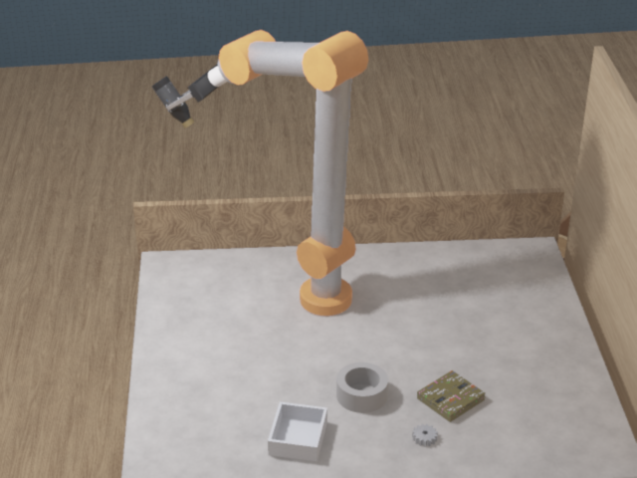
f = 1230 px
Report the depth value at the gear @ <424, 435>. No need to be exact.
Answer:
Looks like 2.5m.
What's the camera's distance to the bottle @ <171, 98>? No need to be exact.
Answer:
Approximately 3.0m.
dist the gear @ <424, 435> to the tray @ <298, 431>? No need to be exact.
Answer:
About 0.3m apart.
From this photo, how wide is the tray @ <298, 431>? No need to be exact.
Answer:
It measures about 0.1m.
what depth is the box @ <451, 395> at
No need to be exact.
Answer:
I'd say 2.6m.
